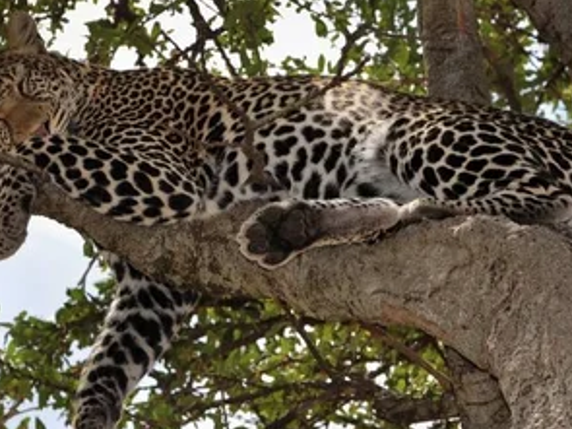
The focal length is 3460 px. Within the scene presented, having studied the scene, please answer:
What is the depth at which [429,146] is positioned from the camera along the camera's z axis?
14.4m

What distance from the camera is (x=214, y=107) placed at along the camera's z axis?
54.4 feet

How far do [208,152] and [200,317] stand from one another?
1.64 m

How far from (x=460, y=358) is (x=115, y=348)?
2685 mm

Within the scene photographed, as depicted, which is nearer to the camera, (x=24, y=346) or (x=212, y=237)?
(x=212, y=237)

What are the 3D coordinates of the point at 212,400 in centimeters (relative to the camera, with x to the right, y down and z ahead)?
(-35, 89, 1655)

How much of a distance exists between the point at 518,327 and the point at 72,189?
4380mm

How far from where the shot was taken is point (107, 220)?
13379mm

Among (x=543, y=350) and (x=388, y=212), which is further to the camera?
(x=388, y=212)

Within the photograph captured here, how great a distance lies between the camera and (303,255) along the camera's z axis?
12376 mm

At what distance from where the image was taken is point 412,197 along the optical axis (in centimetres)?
1450

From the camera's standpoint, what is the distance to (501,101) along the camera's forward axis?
20508mm

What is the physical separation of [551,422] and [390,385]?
9.85 metres

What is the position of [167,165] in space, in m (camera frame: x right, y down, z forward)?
(-0.51, -0.21, 15.05)

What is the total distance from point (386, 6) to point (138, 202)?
2509mm

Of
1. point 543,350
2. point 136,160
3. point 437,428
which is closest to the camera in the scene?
point 543,350

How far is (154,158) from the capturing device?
15.2m

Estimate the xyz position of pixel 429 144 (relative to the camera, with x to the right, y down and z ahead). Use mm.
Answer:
(597, -291, 14410)

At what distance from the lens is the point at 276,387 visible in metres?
15.1

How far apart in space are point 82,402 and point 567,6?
11.5 ft

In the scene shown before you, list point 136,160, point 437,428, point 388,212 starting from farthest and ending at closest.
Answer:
1. point 437,428
2. point 136,160
3. point 388,212

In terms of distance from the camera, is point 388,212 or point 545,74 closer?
point 388,212

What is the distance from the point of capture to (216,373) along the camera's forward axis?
53.1 feet
